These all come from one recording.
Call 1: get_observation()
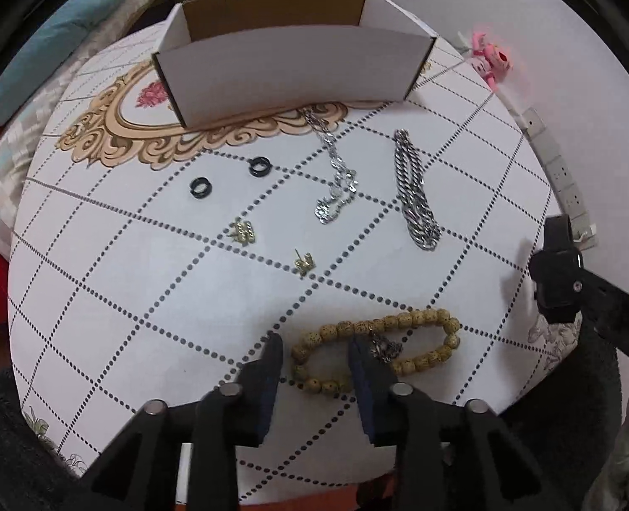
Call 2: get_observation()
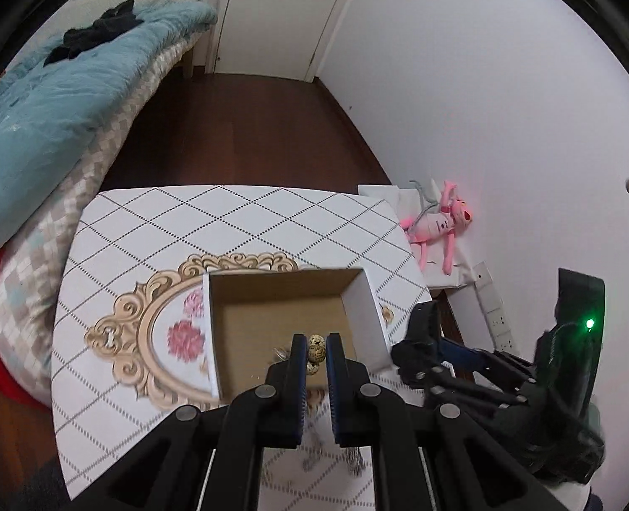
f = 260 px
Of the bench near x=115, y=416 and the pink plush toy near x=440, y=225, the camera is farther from the pink plush toy.
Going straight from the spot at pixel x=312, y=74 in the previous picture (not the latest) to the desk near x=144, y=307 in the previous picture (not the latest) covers 0.178 metres.
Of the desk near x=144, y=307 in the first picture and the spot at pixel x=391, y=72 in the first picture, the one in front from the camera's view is the desk near x=144, y=307 in the first picture.
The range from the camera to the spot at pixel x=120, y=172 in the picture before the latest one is 0.142 metres.
